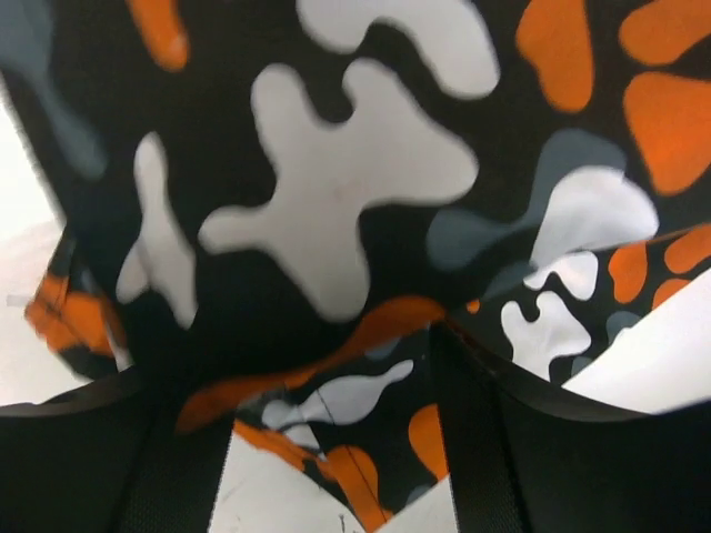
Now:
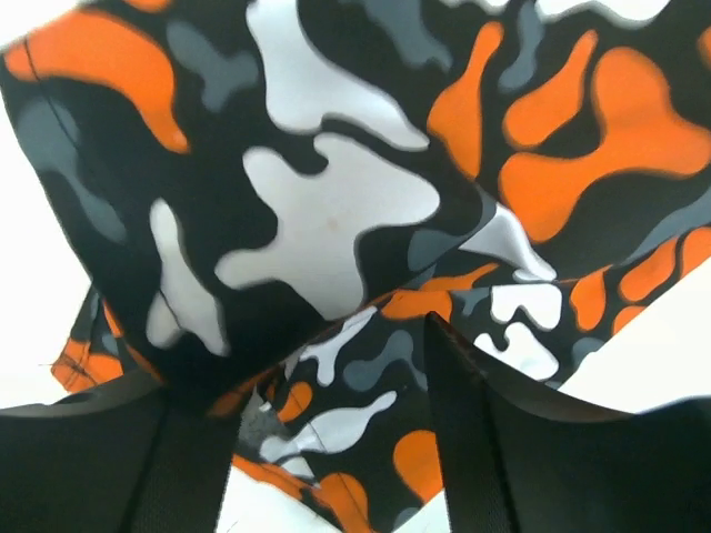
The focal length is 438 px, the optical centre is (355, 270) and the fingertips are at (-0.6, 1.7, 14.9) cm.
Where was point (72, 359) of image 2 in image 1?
[49, 297]
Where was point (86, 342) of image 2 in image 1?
[64, 278]
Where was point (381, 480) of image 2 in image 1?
[394, 456]
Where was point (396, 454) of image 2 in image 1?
[410, 429]
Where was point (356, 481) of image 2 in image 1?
[366, 456]
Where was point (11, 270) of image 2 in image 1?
out of view
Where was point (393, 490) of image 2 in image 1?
[406, 467]
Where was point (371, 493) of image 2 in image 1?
[382, 469]
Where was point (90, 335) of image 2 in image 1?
[69, 270]
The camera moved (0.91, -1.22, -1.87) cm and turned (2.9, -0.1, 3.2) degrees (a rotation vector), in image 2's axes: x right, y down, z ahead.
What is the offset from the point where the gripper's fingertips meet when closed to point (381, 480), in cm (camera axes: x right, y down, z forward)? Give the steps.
Match in image 1: (394, 456)
Lens distortion: small
Corrected for the turn = (394, 456) rotated by (-2.9, 0.1, -3.2) degrees = (407, 480)
Parallax in x = 407 − 381 = 26 px
Pixels from centre = 407 − 355 = 52 px
Depth = (focal length × move right − pixels from centre × move ahead) ÷ parallax = (438 × 0.91 − 52 × (-1.87)) ÷ 26 = (398.58 − (-97.24)) ÷ 26 = 495.82 ÷ 26 = 19.1 cm
Right of the camera = (x − centre x) × depth ÷ focal length = (381 − 355) × 19.1 ÷ 438 = 1.1 cm
Down from the camera = (y − centre y) × depth ÷ focal length = (480 − 270) × 19.1 ÷ 438 = 9.2 cm
From the fingertips = (right, down, depth) − fingertips = (1.1, 9.2, 19.1) − (-0.6, 1.7, 14.9) = (1.7, 7.5, 4.2) cm
Is that point where the fingertips would close? no
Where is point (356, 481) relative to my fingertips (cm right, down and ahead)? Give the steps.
Match in image 1: (366, 456)
Lens distortion: small
Corrected for the turn = (366, 456) rotated by (-2.9, 0.1, -3.2) degrees = (378, 482)
Parallax in x = 378 − 356 = 22 px
Pixels from centre = 378 − 355 = 23 px
Depth = (focal length × move right − pixels from centre × move ahead) ÷ parallax = (438 × 0.91 − 23 × (-1.87)) ÷ 22 = (398.58 − (-43.01)) ÷ 22 = 441.59 ÷ 22 = 20.1 cm
Right of the camera = (x − centre x) × depth ÷ focal length = (356 − 355) × 20.1 ÷ 438 = 0.0 cm
Down from the camera = (y − centre y) × depth ÷ focal length = (481 − 270) × 20.1 ÷ 438 = 9.7 cm
From the fingertips = (right, down, depth) − fingertips = (0.0, 9.7, 20.1) − (-0.6, 1.7, 14.9) = (0.6, 8.0, 5.2) cm
Is that point where the fingertips would close? no
